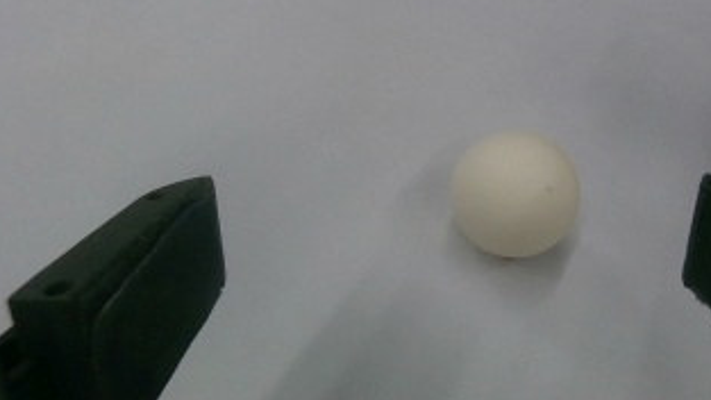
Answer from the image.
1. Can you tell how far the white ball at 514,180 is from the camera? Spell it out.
fourteen centimetres
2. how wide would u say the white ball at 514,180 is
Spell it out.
four centimetres
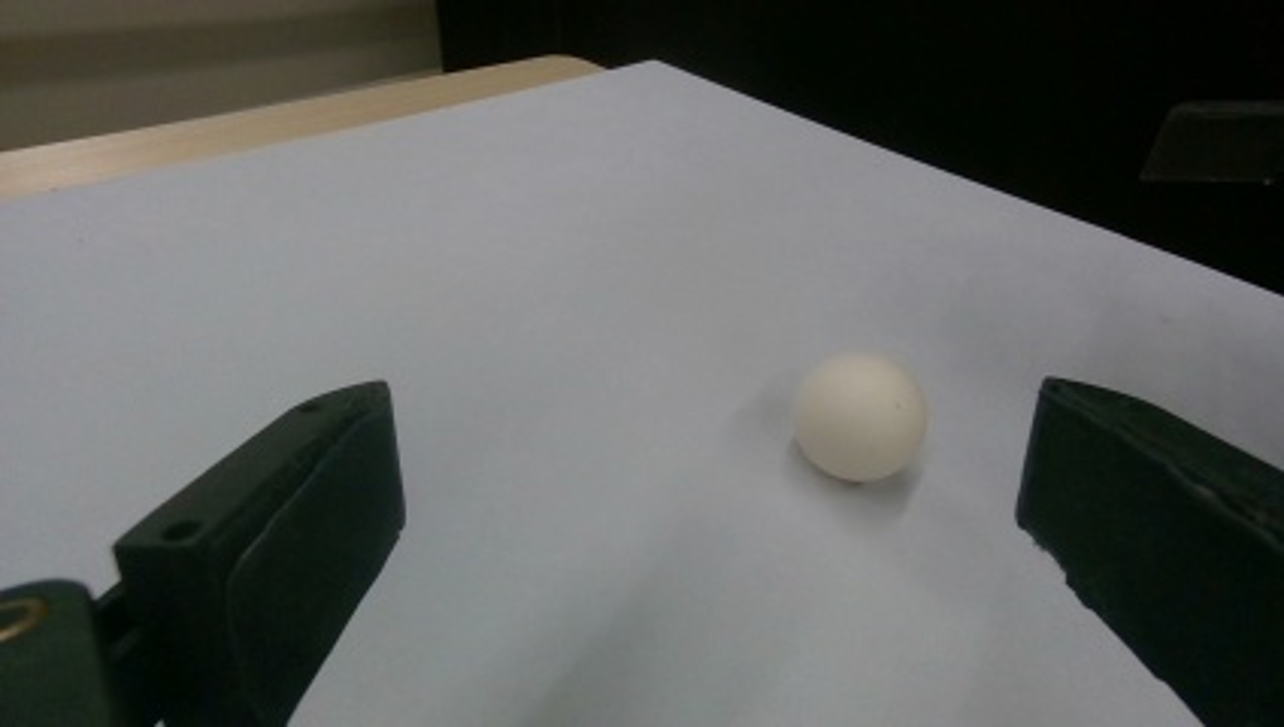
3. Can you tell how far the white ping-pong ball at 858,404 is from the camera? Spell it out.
nineteen centimetres
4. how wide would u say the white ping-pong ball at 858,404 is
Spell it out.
four centimetres
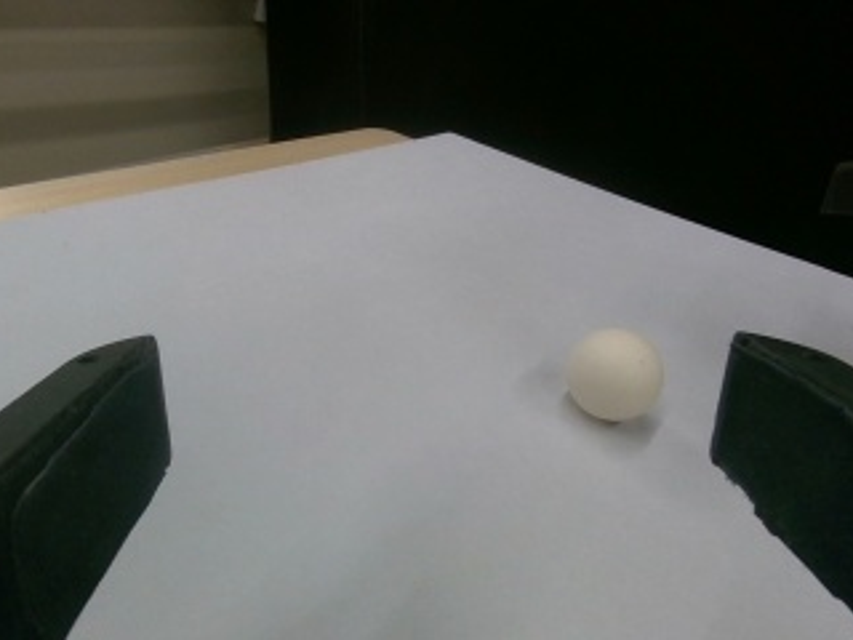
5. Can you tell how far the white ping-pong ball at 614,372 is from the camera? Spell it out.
twenty-three centimetres
